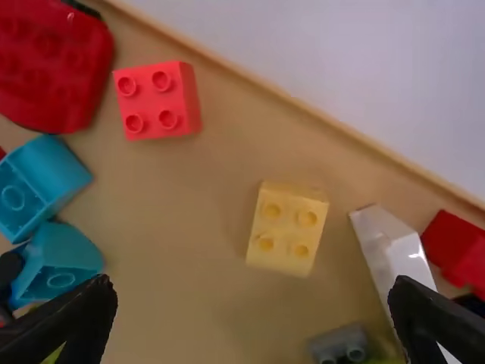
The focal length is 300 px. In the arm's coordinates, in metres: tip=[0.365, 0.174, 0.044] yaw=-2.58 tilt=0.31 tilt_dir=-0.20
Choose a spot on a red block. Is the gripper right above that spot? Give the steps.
Red block: at (158, 99)
Going straight down, the gripper lands at: (272, 233)
Error right in the picture ≈ -0.052 m
Error up in the picture ≈ 0.061 m
Picture right, in the arm's axes = (cos(yaw), sin(yaw)) = (cos(-2.58), sin(-2.58)) = (-0.846, -0.533)
Picture up, in the arm's axes = (-sin(yaw), cos(yaw)) = (0.533, -0.846)
Move = error right × picture right + error up × picture up = -0.052 × (-0.846, -0.533) + 0.061 × (0.533, -0.846) = (0.077, -0.024) m
New position = tip + move = (0.365, 0.174) + (0.077, -0.024) = (0.442, 0.150) m
Length of the move = √(0.077² + (-0.024)²) = 0.081 m
Lined up (within 0.02 m)? 0.081 ≥ 0.02, so no
